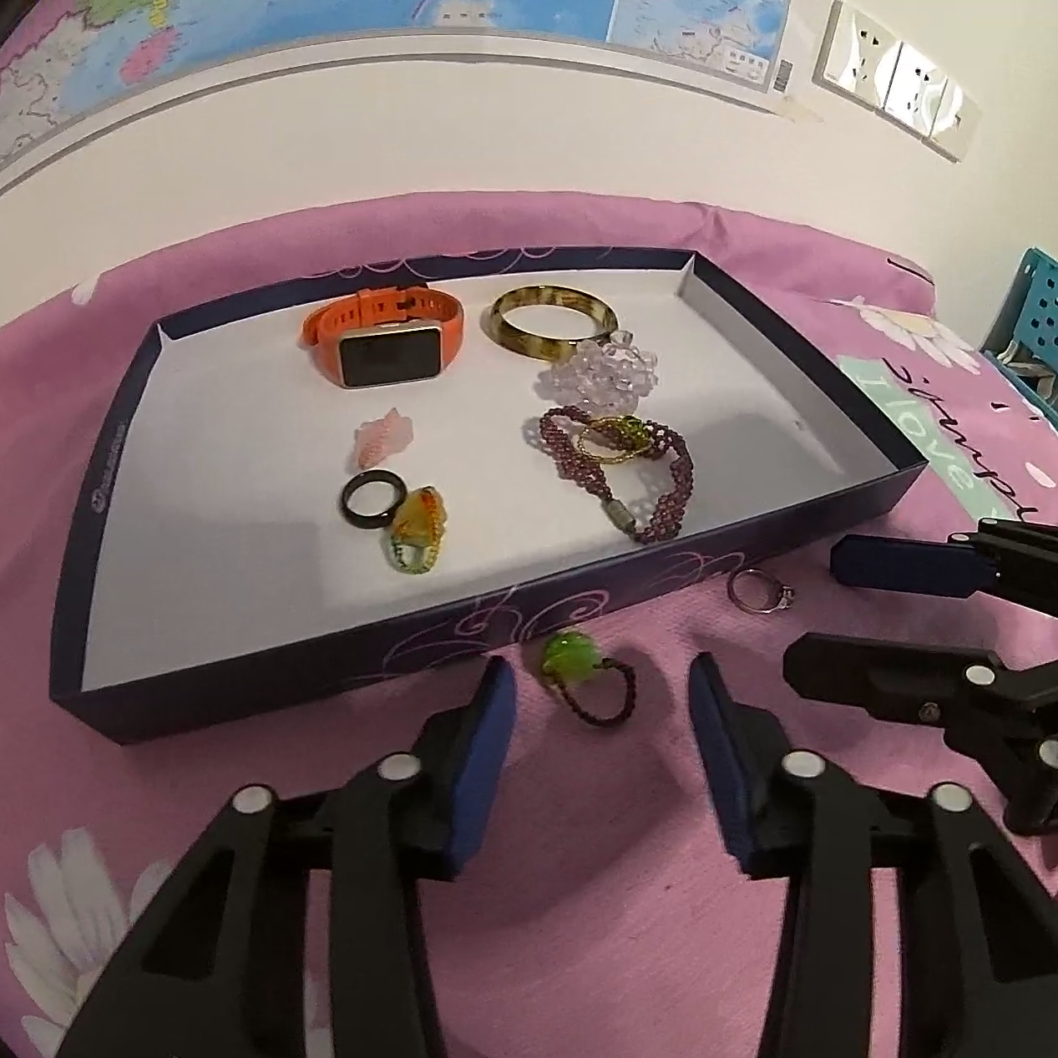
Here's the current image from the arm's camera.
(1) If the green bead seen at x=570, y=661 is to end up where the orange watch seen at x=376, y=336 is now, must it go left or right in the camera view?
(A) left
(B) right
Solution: (A)
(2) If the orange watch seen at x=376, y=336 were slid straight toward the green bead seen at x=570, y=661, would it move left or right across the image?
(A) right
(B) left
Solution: (A)
